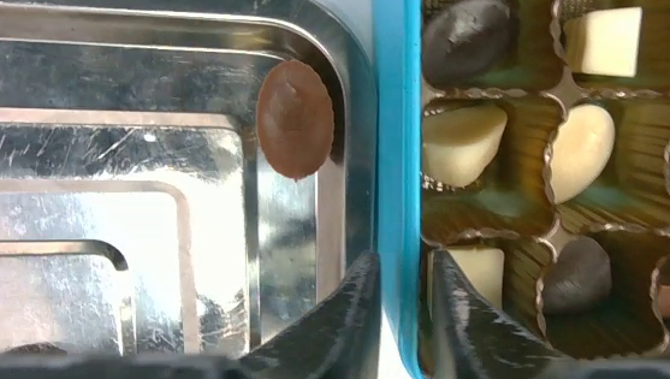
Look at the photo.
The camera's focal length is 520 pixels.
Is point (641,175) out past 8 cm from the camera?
Yes.
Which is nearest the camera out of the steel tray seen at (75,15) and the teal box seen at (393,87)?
teal box
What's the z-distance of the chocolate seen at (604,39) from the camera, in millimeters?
153
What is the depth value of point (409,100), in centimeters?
12.9
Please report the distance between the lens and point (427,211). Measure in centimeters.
17.0
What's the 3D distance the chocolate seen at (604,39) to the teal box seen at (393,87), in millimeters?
72
